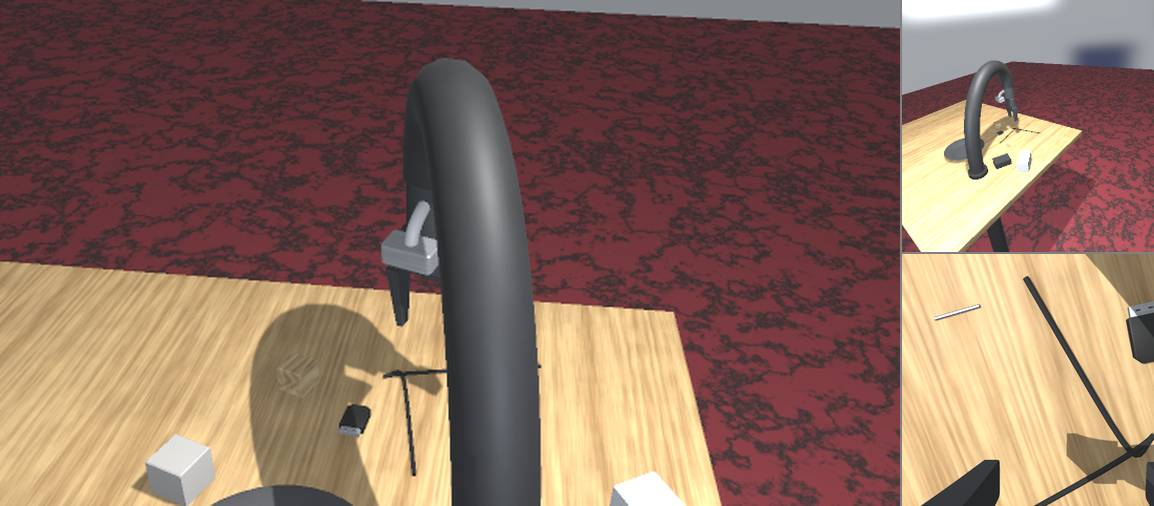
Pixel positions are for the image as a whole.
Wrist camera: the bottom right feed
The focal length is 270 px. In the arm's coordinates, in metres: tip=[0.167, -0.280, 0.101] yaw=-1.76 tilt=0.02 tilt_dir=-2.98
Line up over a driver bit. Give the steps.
Driver bit: at (956, 312)
Where the gripper would land: (1070, 423)
Error right in the picture ≈ -0.093 m
Error up in the picture ≈ 0.091 m
Picture right, in the arm's axes = (cos(yaw), sin(yaw)) = (cos(-1.76), sin(-1.76)) = (-0.188, -0.982)
Picture up, in the arm's axes = (-sin(yaw), cos(yaw)) = (0.982, -0.188)
Move = error right * picture right + error up * picture up = -0.093 * (-0.188, -0.982) + 0.091 * (0.982, -0.188) = (0.107, 0.074) m
Target = tip + move = (0.167, -0.280) + (0.107, 0.074) = (0.274, -0.206) m
Distance to move = sqrt(0.107^2 + 0.074^2) = 0.130 m
Lined up before moving (within 0.02 m)? 0.130 >= 0.02, so no
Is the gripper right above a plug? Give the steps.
Plug: at (1147, 332)
Where the gripper would land: (1070, 423)
Error right in the picture ≈ 0.060 m
Error up in the picture ≈ 0.077 m
Picture right, in the arm's axes = (cos(yaw), sin(yaw)) = (cos(-1.76), sin(-1.76)) = (-0.188, -0.982)
Picture up, in the arm's axes = (-sin(yaw), cos(yaw)) = (0.982, -0.188)
Move = error right * picture right + error up * picture up = 0.060 * (-0.188, -0.982) + 0.077 * (0.982, -0.188) = (0.064, -0.073) m
Target = tip + move = (0.167, -0.280) + (0.064, -0.073) = (0.231, -0.353) m
Distance to move = sqrt(0.064^2 + (-0.073)^2) = 0.097 m
Lined up (within 0.02 m)? 0.097 >= 0.02, so no
